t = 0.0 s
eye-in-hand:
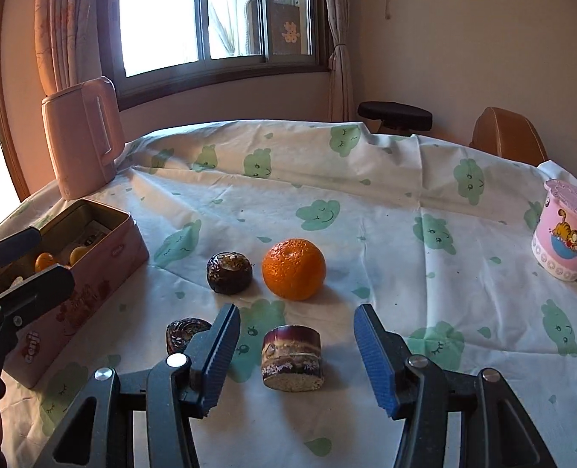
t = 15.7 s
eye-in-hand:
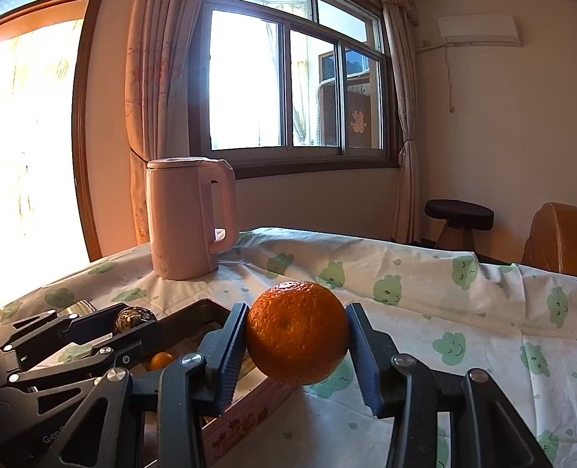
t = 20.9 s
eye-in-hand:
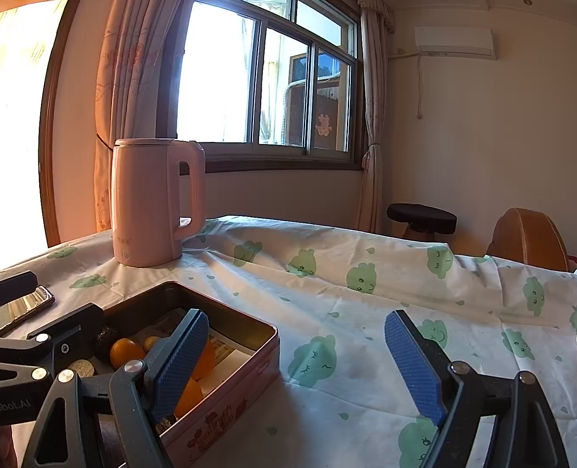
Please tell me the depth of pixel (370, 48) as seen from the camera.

1.81 m from the camera.

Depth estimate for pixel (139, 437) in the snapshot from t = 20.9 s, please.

It's 0.04 m away.

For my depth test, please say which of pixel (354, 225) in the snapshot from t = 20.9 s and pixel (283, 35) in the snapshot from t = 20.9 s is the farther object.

Pixel (354, 225) in the snapshot from t = 20.9 s, it's more distant.

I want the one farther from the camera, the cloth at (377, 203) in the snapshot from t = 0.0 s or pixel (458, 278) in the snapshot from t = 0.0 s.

The cloth at (377, 203) in the snapshot from t = 0.0 s is farther.

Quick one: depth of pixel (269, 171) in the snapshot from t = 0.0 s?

I'd say 0.35 m.

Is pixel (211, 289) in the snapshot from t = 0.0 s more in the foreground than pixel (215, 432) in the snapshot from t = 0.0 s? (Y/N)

N

